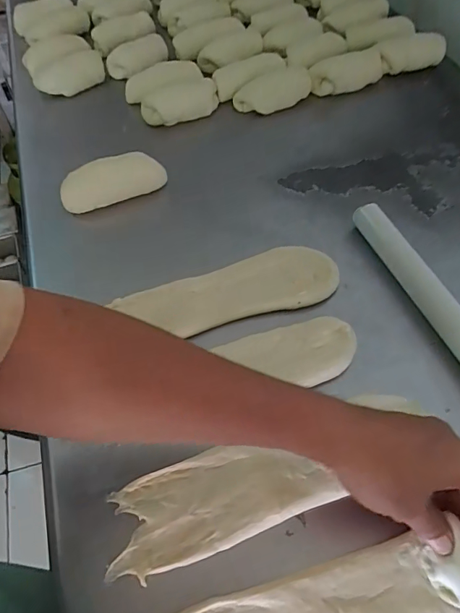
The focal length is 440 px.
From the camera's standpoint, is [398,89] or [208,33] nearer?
[398,89]

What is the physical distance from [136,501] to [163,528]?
0.107 ft

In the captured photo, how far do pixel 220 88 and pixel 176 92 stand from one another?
0.072m

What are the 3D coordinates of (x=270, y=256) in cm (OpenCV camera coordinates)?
(4.6, -5.6, 49.8)

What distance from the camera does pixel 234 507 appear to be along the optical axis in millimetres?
354

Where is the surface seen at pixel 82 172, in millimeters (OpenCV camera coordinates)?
(-181, -165, 548)

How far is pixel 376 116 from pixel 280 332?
1.343 feet

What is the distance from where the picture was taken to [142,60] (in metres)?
0.724

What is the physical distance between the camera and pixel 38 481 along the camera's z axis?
132.5cm

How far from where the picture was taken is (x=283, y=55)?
2.328ft

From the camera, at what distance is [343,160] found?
605 mm

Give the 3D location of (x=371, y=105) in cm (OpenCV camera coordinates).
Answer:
(21.4, -30.5, 67.4)

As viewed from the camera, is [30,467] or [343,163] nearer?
[343,163]

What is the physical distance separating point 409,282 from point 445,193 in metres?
0.167

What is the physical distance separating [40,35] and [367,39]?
1.836 feet

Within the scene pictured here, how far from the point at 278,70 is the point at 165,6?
1.117 ft

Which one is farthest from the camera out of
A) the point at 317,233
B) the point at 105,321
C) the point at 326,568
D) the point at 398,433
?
the point at 317,233

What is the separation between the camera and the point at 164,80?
0.660 meters

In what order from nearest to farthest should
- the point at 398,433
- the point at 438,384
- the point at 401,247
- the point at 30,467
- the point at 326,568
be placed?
the point at 398,433 → the point at 326,568 → the point at 438,384 → the point at 401,247 → the point at 30,467

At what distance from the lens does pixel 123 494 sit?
0.369m

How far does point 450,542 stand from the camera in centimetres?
31.6

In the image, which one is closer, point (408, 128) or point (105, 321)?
point (105, 321)

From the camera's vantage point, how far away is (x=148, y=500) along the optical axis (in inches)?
14.40
